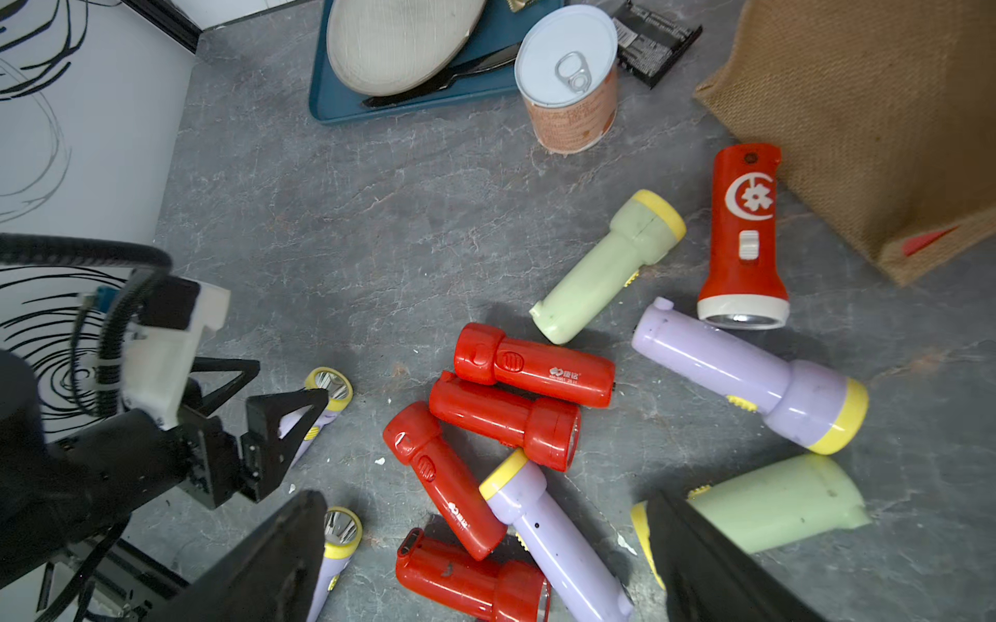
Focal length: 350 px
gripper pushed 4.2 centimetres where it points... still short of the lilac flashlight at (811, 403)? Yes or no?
yes
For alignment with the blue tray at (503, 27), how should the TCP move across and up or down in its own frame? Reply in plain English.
1.2 centimetres to the right and 16.9 centimetres up in the gripper's frame.
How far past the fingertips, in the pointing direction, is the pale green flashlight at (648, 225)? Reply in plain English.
Roughly 17.4 centimetres ahead of the tips.
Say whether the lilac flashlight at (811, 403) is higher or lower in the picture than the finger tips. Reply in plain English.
The lilac flashlight at (811, 403) is higher in the picture.
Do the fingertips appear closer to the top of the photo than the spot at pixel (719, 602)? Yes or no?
Yes.
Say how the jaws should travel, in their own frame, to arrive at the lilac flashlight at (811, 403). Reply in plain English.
The TCP reaches the lilac flashlight at (811, 403) after a tool-frame translation of 18.0 centimetres to the right, 4.3 centimetres down and 9.1 centimetres forward.
